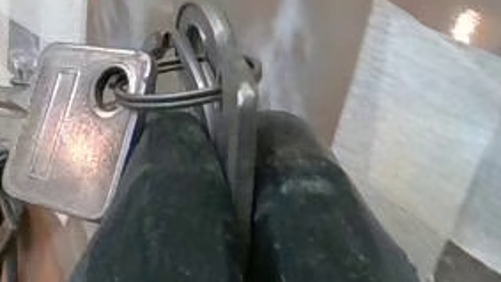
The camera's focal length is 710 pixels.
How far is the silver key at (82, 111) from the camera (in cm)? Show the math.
True span ~ 2.6 cm
Edge pixels: (51, 208), (103, 48)
Apparent span = sqrt((103 - 51)**2 + (208 - 48)**2) = 168 px
Distance = focal length * true span / apparent span = 710 * 2.6 / 168 = 11.0 cm
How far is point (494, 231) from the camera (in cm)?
12.3
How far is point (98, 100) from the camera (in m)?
0.11
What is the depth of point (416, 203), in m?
0.14
